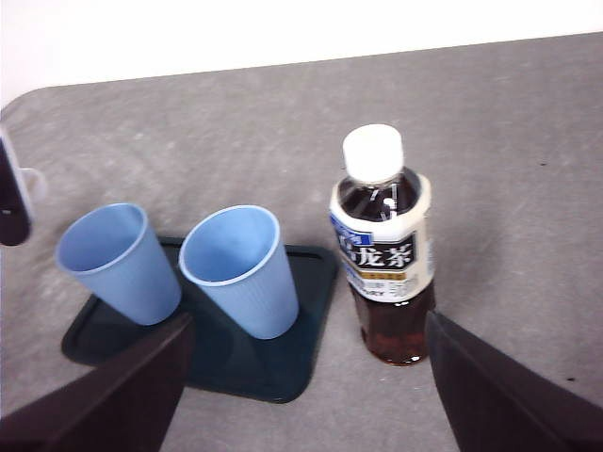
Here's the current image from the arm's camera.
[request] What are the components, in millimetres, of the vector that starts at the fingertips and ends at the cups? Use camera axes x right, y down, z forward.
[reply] -155, 4, 232
